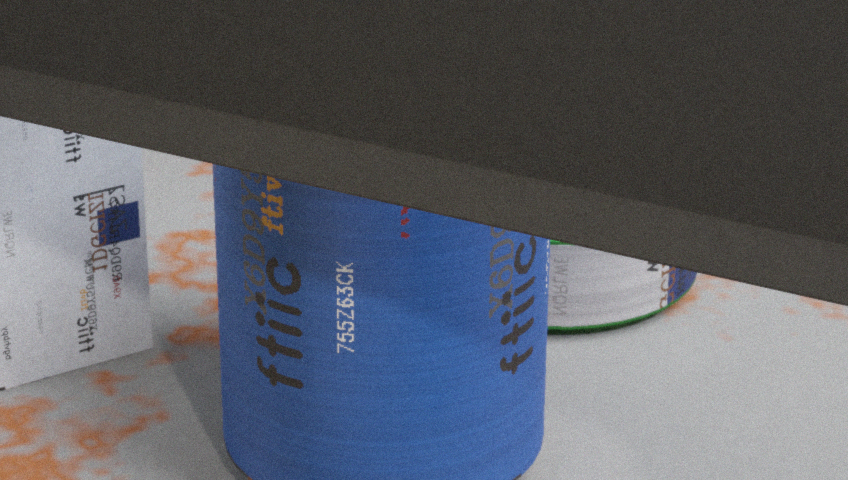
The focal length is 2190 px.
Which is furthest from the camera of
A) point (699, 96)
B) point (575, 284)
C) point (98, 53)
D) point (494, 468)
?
point (575, 284)

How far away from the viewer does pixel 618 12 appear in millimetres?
362

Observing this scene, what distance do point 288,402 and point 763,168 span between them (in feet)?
0.600

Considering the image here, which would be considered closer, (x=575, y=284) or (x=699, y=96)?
(x=699, y=96)

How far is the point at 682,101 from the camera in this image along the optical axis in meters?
0.363

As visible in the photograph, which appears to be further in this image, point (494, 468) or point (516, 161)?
point (494, 468)

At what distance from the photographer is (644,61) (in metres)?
0.363

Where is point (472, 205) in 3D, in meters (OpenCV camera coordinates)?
(0.009, -0.006, 0.391)

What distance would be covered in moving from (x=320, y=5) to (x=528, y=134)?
0.145ft

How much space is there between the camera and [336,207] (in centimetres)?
48.6

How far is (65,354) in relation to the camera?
59.0 centimetres

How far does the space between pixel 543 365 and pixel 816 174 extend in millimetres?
188

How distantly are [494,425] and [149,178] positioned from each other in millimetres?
225

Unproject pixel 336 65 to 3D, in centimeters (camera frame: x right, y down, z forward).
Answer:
(-1.6, -3.1, 39.3)

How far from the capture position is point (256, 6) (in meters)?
0.396

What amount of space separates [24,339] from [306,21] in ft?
0.714

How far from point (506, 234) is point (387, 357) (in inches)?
1.54

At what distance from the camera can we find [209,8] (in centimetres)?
40.1

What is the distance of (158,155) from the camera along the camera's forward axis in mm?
726

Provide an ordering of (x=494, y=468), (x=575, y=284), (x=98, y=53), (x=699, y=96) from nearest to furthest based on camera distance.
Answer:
(x=699, y=96) → (x=98, y=53) → (x=494, y=468) → (x=575, y=284)

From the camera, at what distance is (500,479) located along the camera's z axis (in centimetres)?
52.9

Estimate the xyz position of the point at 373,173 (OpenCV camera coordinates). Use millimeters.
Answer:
(-9, -12, 399)

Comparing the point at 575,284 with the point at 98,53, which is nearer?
the point at 98,53
